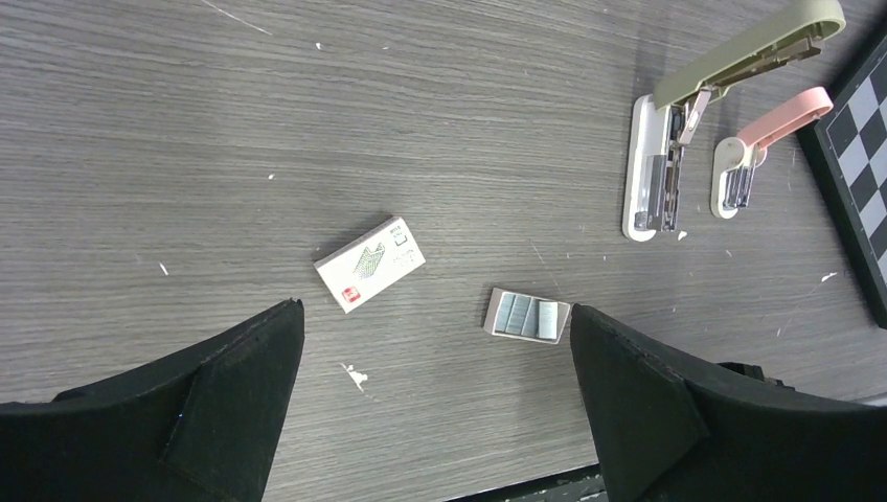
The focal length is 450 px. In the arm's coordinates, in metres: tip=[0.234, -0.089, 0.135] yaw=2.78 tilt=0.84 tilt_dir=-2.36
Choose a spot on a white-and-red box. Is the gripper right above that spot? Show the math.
White-and-red box: pixel (367, 266)
Going straight down, the gripper lands at: (357, 263)
Error right in the picture ≈ 0.006 m
Error up in the picture ≈ -0.002 m
Picture right, in the arm's axes = (cos(yaw), sin(yaw)) = (cos(2.78), sin(2.78)) = (-0.935, 0.354)
Picture up, in the arm's axes = (-sin(yaw), cos(yaw)) = (-0.354, -0.935)
Move = error right × picture right + error up × picture up = 0.006 × (-0.935, 0.354) + (-0.002) × (-0.354, -0.935) = (-0.005, 0.004) m
Goal = tip + move = (0.234, -0.089) + (-0.005, 0.004) = (0.229, -0.085) m
Distance to move = √((-0.005)² + 0.004²) = 0.006 m
Lined up (within 0.02 m)? 0.006 < 0.02, so yes
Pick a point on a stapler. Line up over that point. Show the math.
Stapler: pixel (741, 152)
Going straight down, the gripper lands at: (357, 263)
Error right in the picture ≈ 0.300 m
Error up in the picture ≈ 0.069 m
Picture right, in the arm's axes = (cos(yaw), sin(yaw)) = (cos(2.78), sin(2.78)) = (-0.935, 0.354)
Picture up, in the arm's axes = (-sin(yaw), cos(yaw)) = (-0.354, -0.935)
Move = error right × picture right + error up × picture up = 0.300 × (-0.935, 0.354) + 0.069 × (-0.354, -0.935) = (-0.305, 0.042) m
Goal = tip + move = (0.234, -0.089) + (-0.305, 0.042) = (-0.071, -0.047) m
Distance to move = √((-0.305)² + 0.042²) = 0.308 m
Lined up before moving (within 0.02 m)? 0.308 ≥ 0.02, so no
